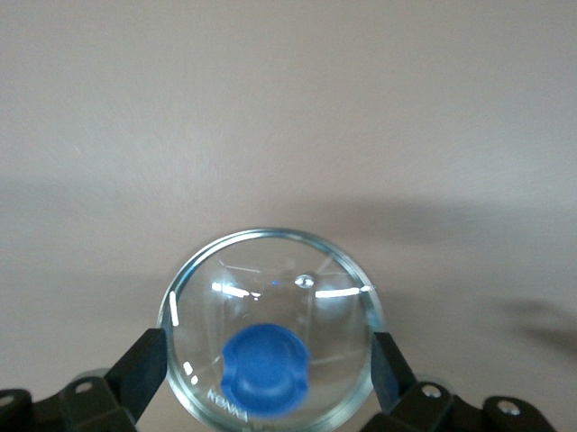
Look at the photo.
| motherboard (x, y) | no motherboard in this image |
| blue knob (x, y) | x=267, y=369 |
